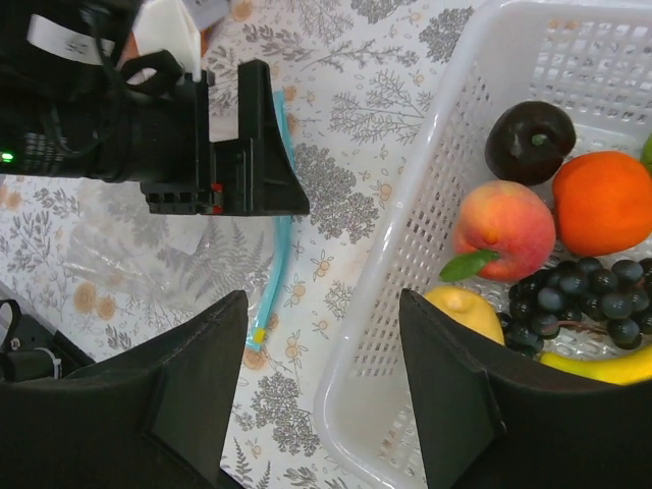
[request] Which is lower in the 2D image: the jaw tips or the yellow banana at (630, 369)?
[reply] In the 2D image, the yellow banana at (630, 369) appears lower than the jaw tips.
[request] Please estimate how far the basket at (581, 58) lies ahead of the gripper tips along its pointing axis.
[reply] Around 21.0cm to go.
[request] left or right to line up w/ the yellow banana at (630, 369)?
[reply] Right.
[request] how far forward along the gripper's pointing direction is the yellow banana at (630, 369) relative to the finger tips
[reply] 3.1cm ahead.
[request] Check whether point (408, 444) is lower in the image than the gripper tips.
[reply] Yes.
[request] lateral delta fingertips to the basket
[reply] It comes to 18.5cm right.
